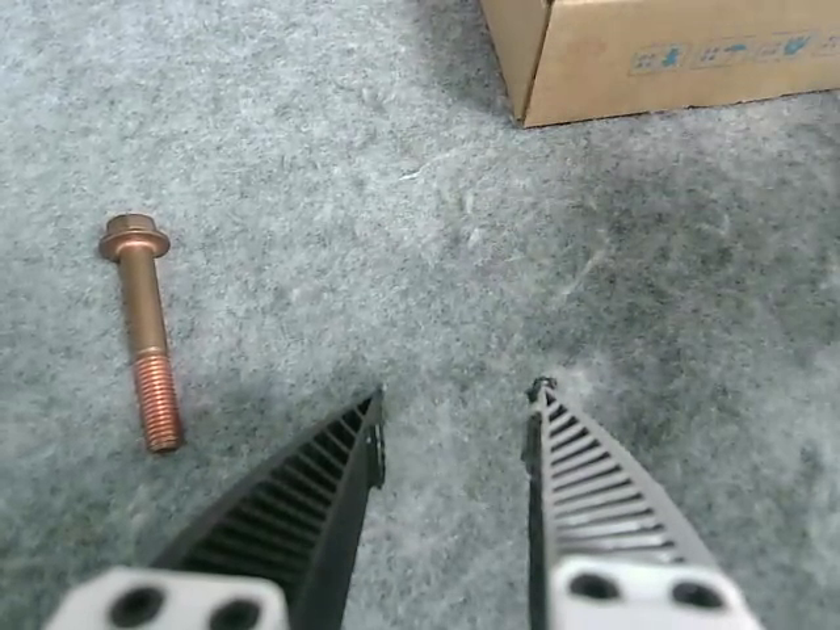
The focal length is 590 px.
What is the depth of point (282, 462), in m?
0.104
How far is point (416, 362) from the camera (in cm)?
18.0
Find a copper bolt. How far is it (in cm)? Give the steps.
Pixel: (133, 242)
Opposite edges: (132, 214), (148, 449)
Size in pixels = sqrt((148 - 132)^2 + (449 - 214)^2) = 236 px
Actual size ≈ 7.3 cm
Distance = focal length * actual size / size in pixels = 590 * 7.3 / 236 = 18.2 cm
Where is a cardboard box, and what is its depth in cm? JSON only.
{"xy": [582, 59], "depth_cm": 19.3}
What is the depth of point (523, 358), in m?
0.180
